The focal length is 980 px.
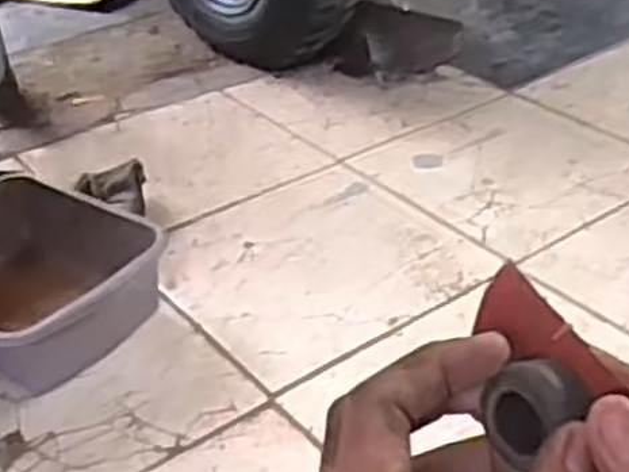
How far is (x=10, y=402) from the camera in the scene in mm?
1213

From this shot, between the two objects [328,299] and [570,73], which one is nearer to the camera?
[328,299]

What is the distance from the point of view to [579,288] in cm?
130.8

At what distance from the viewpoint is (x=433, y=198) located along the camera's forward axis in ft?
4.96

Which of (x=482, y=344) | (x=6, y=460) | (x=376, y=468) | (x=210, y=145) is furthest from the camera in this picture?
(x=210, y=145)

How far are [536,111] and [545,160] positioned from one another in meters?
0.16

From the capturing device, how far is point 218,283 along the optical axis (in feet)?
4.47

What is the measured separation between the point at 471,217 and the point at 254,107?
56.4 cm

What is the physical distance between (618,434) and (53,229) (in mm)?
1201

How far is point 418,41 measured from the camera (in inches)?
77.75

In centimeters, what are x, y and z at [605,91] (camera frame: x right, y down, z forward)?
(54.1, -26.9, 178.3)

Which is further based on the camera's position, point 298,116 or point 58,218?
point 298,116

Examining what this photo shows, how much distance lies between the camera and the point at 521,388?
27.0 centimetres

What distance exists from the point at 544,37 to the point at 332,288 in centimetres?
93.4

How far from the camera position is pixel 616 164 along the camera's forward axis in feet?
5.17

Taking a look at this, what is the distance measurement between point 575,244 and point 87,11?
4.605ft

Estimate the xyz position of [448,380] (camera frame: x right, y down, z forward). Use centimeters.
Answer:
(3.7, 4.0, 26.9)

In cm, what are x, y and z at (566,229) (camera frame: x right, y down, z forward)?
(36.9, -1.0, 142.0)

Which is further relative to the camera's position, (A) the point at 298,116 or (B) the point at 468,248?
(A) the point at 298,116

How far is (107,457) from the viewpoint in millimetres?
1124

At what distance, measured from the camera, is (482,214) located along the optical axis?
57.29 inches

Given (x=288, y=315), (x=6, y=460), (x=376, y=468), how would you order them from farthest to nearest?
(x=288, y=315) → (x=6, y=460) → (x=376, y=468)

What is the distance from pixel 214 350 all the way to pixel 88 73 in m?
0.96
